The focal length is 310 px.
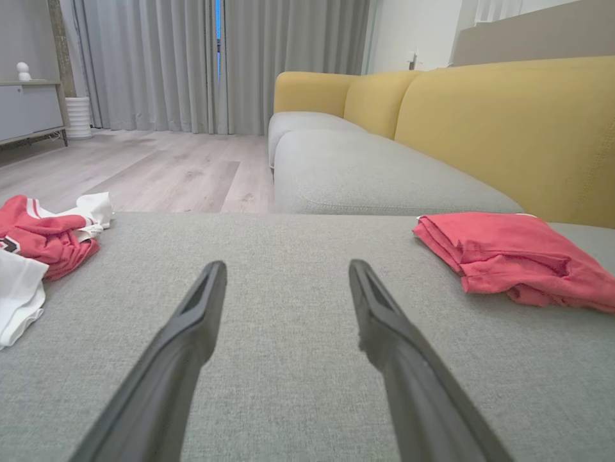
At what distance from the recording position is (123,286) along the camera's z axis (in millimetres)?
272

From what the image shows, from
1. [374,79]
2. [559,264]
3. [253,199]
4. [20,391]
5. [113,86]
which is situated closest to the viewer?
[20,391]

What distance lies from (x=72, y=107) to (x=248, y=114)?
170.8 centimetres

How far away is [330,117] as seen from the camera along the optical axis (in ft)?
7.76

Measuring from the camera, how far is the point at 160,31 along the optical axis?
10.271 feet

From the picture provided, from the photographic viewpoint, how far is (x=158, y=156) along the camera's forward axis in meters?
2.36

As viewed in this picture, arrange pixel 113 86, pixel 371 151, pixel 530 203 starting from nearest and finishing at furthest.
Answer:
pixel 530 203
pixel 371 151
pixel 113 86

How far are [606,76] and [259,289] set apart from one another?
850 millimetres

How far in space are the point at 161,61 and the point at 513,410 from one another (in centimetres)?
396.7

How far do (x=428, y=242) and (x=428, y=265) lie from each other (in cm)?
4.2

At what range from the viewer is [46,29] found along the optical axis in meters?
2.57

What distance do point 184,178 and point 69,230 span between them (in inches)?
66.75

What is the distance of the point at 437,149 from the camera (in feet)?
4.15

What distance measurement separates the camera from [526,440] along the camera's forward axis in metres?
0.19

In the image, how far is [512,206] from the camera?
75.7 centimetres

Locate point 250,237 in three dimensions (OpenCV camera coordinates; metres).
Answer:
(-0.070, 0.008, 0.381)

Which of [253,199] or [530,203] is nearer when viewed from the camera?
[530,203]

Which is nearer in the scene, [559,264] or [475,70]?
[559,264]

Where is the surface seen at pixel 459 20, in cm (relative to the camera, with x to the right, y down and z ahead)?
(79.6, -110.1, 170.3)

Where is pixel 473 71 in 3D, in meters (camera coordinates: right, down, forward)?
(0.586, -0.565, 1.157)

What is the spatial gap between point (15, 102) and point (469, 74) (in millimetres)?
2597

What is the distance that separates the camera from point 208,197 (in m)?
1.62

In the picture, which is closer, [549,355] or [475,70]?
[549,355]
